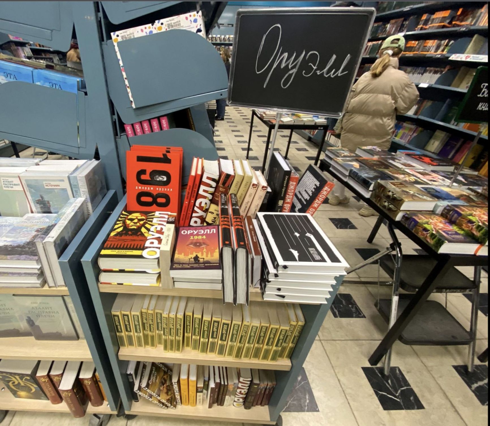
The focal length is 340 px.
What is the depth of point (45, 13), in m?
0.869
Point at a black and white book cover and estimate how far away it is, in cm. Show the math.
Pixel: (299, 243)
Opposite edges: (257, 218), (344, 268)
Apparent size = √((344 − 257)² + (268 − 218)²) = 100 px
Real size ≈ 26.0 cm
Depth = focal length × real size ÷ apparent size = 340 × 26.0 ÷ 100 = 88.4 cm
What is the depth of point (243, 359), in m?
1.017
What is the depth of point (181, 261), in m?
0.830
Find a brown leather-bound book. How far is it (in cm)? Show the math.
Pixel: (73, 389)
Opposite edges: (68, 361), (78, 416)
Apparent size = √((78 − 68)² + (416 − 361)²) = 56 px
Real size ≈ 17.9 cm
Depth = focal length × real size ÷ apparent size = 340 × 17.9 ÷ 56 = 108.7 cm
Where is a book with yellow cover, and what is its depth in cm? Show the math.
Pixel: (214, 326)
Opposite edges: (211, 353), (218, 299)
Apparent size = √((218 − 211)² + (353 − 299)²) = 54 px
Real size ≈ 15.8 cm
Depth = focal length × real size ÷ apparent size = 340 × 15.8 ÷ 54 = 99.5 cm
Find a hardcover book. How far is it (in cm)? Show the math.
Pixel: (135, 241)
Opposite edges: (102, 268), (167, 212)
Apparent size = √((167 − 102)² + (268 − 212)²) = 86 px
Real size ≈ 21.7 cm
Depth = focal length × real size ÷ apparent size = 340 × 21.7 ÷ 86 = 85.8 cm
